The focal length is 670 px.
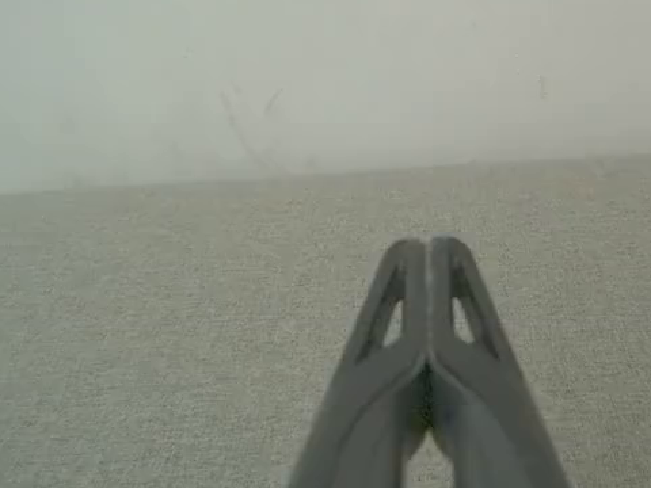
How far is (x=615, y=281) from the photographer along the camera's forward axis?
0.307 metres

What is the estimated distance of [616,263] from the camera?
31.7 centimetres

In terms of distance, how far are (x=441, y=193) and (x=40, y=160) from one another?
0.407 m

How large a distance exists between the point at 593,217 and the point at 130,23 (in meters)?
0.392

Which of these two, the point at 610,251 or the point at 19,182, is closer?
the point at 610,251

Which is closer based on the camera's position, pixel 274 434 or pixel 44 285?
pixel 274 434

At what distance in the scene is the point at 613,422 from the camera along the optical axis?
0.247 m

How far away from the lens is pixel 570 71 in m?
0.523

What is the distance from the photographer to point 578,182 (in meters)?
0.389

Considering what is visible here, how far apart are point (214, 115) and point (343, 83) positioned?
0.116 metres

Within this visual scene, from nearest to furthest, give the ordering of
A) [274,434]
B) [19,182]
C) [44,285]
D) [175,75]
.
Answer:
[274,434] < [44,285] < [175,75] < [19,182]

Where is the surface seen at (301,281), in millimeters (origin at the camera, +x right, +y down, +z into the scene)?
(-11, 19, 353)

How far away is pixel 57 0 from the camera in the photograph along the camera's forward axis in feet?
1.780

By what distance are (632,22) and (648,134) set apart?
4.38 inches

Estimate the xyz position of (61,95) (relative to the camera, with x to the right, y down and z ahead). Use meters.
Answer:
(-0.221, -0.127, 0.600)

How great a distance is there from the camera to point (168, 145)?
62.1 centimetres

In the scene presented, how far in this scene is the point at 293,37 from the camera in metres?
0.536

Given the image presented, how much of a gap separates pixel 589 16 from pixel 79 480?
451 millimetres

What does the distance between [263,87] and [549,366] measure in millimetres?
377

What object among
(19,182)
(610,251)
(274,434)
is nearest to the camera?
(274,434)

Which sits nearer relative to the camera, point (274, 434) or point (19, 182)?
point (274, 434)

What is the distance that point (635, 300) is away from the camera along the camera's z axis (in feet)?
0.965

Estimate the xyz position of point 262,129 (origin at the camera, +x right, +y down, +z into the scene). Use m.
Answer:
(-0.055, -0.100, 0.598)
